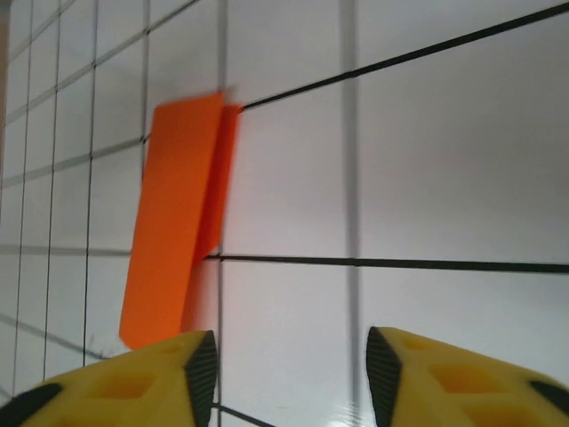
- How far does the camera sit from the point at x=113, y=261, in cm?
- approximately 32.8 cm
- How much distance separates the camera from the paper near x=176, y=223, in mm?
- approximately 249 mm
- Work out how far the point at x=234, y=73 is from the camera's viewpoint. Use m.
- approximately 0.242 m
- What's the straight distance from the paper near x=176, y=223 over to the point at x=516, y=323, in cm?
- approximately 20.6 cm
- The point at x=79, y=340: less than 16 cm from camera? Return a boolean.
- false
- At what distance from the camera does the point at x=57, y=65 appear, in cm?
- approximately 43.7 cm
